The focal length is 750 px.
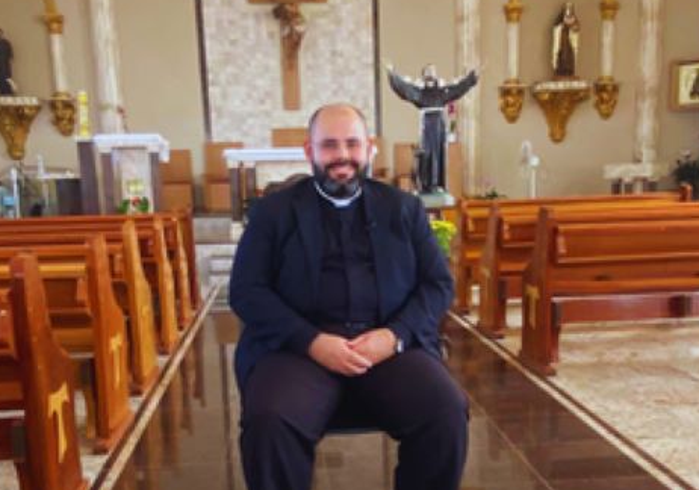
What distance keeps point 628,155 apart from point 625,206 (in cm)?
775

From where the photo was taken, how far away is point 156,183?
8399 millimetres

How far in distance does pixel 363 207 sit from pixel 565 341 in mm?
3023

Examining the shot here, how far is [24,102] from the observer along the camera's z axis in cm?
1151

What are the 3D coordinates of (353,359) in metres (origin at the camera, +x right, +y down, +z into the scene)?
(0.01, 0.32, 2.07)

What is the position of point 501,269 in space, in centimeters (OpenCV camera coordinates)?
(102, 17, 509)

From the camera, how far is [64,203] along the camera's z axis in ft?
31.3

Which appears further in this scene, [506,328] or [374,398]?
[506,328]

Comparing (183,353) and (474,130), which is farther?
(474,130)

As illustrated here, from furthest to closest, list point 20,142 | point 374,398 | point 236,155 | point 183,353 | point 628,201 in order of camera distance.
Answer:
point 20,142
point 236,155
point 628,201
point 183,353
point 374,398

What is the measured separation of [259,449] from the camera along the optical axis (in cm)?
187

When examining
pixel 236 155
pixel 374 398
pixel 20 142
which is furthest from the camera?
pixel 20 142

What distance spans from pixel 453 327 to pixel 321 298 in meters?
3.39

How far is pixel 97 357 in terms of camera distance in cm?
321

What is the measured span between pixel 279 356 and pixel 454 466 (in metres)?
0.58

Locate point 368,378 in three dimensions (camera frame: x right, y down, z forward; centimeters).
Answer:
(5, 38, 212)

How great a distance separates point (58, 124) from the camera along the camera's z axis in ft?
38.6

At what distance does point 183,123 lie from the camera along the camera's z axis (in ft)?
39.8

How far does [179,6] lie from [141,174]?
16.5 ft

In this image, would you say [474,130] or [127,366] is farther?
[474,130]

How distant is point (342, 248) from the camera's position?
7.52 feet

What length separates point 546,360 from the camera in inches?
168

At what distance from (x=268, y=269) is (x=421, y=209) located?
1.71ft
